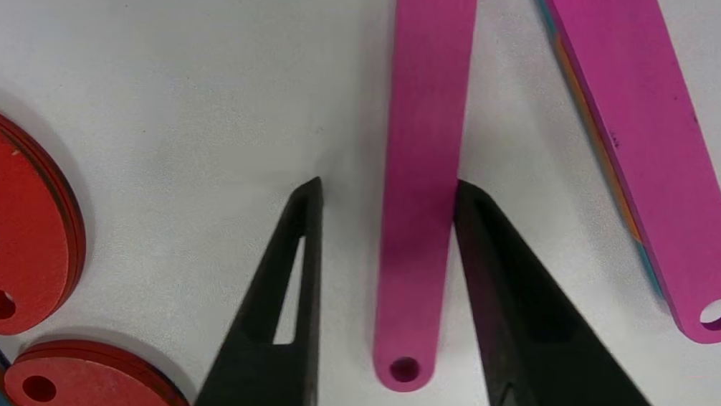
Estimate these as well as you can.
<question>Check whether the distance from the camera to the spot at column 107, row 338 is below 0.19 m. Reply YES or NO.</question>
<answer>YES</answer>
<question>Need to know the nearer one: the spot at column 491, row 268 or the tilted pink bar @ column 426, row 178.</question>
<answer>spot at column 491, row 268</answer>
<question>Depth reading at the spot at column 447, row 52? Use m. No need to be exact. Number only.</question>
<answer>0.11</answer>
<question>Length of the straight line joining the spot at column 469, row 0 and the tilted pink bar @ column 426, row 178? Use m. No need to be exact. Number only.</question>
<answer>0.04</answer>
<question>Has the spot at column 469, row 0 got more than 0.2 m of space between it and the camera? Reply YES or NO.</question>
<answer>NO</answer>
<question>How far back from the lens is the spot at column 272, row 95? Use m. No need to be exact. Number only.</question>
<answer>0.12</answer>
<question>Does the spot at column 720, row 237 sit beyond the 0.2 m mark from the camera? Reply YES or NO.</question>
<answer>NO</answer>
